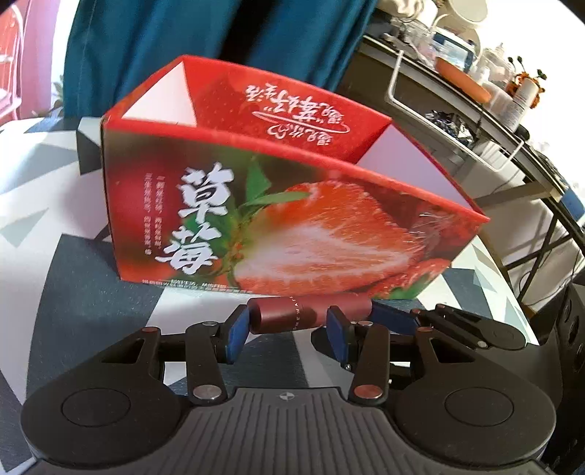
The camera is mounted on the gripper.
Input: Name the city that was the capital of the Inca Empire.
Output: Cusco was the capital of the Inca Empire.
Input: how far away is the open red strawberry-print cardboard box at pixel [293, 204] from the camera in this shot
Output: It's roughly 158 mm from the lens.
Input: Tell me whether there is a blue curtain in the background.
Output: Yes, there is a blue curtain in the background.
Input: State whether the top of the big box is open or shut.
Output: Open
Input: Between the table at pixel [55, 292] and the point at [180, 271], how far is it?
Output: Looks like 109 mm.
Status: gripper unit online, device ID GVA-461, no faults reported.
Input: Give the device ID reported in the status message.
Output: The device ID is GVA-461.
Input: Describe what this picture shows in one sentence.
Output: A black gripper holds a dark red cylinder in front of a red box with a strawberry print, on a surface with a grey and white geometric pattern.
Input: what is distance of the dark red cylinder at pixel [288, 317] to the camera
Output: That's 154 mm.
